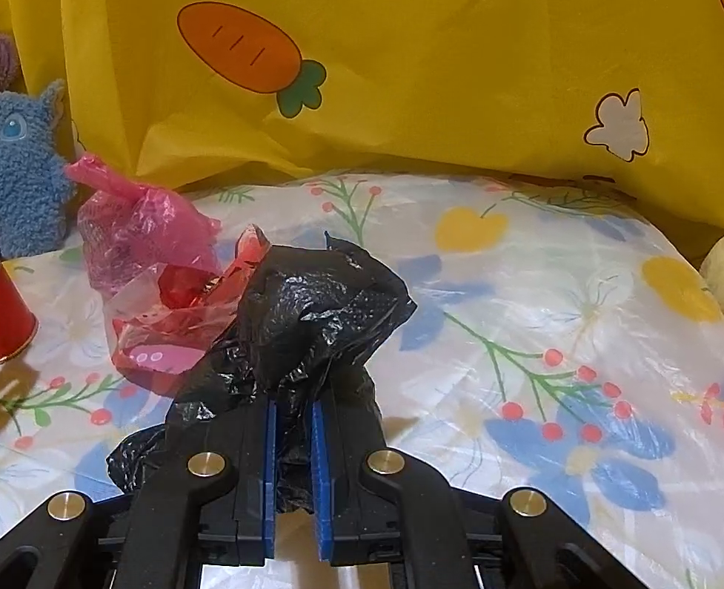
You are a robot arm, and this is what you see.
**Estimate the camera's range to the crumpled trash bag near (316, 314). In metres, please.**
0.104 metres

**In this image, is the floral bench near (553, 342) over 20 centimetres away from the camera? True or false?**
true

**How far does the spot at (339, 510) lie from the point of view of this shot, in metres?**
0.070 metres

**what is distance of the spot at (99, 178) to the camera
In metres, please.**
0.271 metres

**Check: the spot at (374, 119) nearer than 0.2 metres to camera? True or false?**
false

